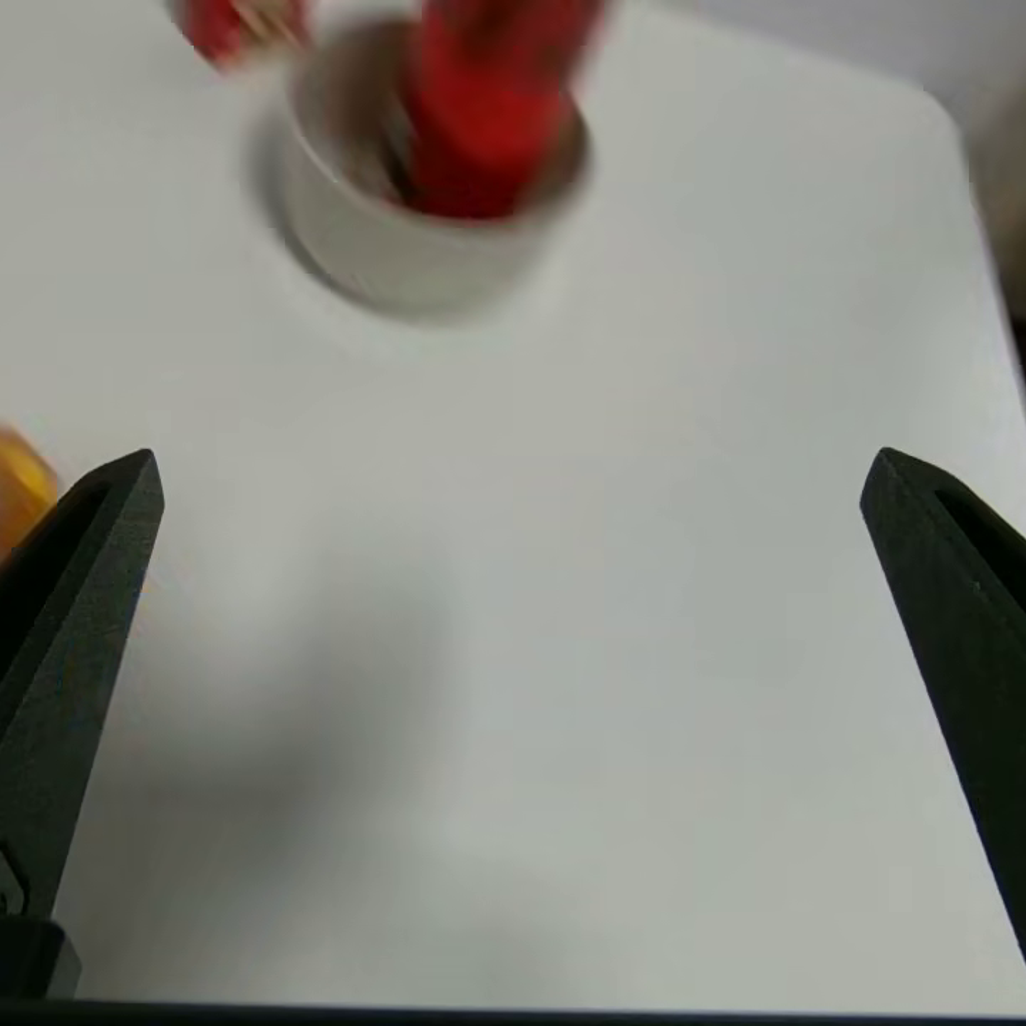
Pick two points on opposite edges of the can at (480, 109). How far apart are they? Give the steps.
True size ≈ 6.1 cm
Endpoints: (405, 109), (573, 109)
Apparent size = 573 - 405 = 168 px
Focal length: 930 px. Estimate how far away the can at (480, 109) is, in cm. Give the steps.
Depth = focal length * true size / apparent size = 930 * 6.1 / 168 = 33.8 cm
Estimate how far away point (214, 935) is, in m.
0.248
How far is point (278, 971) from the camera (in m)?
0.247
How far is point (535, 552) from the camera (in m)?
0.333
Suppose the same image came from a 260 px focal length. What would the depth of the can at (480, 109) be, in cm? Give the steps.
Depth = focal length * true size / apparent size = 260 * 6.1 / 168 = 9.4 cm
